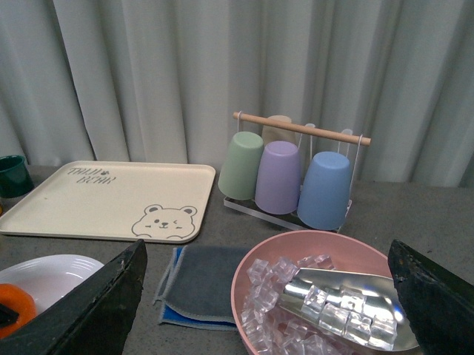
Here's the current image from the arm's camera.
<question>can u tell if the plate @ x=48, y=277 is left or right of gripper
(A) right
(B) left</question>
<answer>B</answer>
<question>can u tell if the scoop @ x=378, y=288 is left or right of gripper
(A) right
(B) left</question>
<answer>A</answer>
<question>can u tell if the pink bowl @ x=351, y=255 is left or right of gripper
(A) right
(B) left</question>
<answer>A</answer>
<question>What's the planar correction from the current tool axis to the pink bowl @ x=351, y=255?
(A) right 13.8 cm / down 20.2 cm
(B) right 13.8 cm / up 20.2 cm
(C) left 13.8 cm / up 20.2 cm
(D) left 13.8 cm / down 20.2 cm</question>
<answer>A</answer>
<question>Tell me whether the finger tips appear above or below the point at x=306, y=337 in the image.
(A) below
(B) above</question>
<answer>B</answer>
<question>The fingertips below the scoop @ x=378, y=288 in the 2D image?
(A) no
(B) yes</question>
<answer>A</answer>
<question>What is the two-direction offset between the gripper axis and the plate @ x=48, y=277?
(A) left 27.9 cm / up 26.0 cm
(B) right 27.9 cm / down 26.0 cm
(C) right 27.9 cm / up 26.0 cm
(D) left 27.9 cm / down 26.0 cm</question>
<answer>D</answer>
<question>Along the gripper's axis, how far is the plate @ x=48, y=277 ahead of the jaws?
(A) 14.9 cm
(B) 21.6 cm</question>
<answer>B</answer>
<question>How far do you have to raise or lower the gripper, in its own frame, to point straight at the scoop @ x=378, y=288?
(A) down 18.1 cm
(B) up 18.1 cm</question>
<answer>A</answer>
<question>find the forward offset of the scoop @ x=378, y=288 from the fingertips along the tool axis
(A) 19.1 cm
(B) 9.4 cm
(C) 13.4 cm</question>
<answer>C</answer>
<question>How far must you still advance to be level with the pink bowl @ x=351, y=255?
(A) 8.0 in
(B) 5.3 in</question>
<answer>A</answer>
